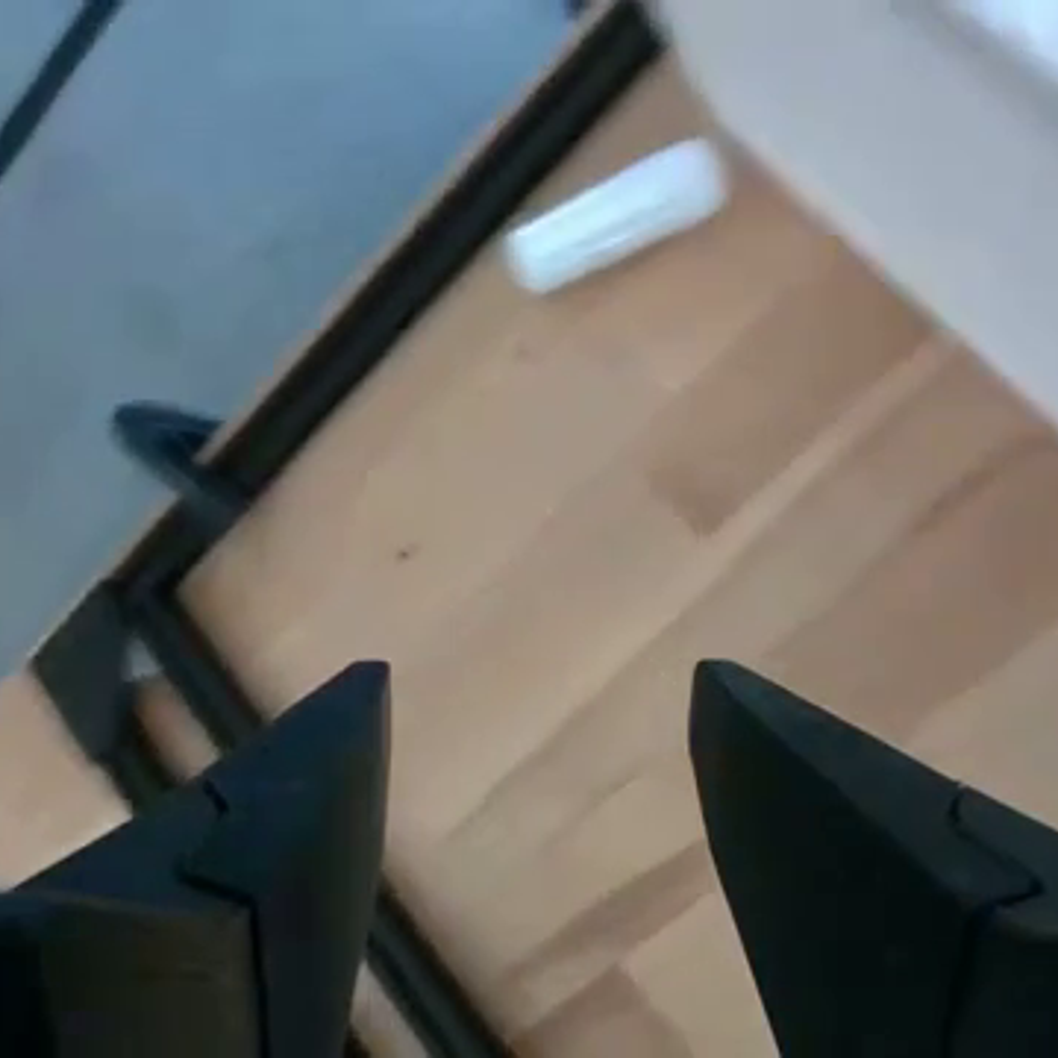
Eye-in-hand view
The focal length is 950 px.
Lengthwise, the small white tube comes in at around 8.3 cm.
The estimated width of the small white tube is 2.7 cm.
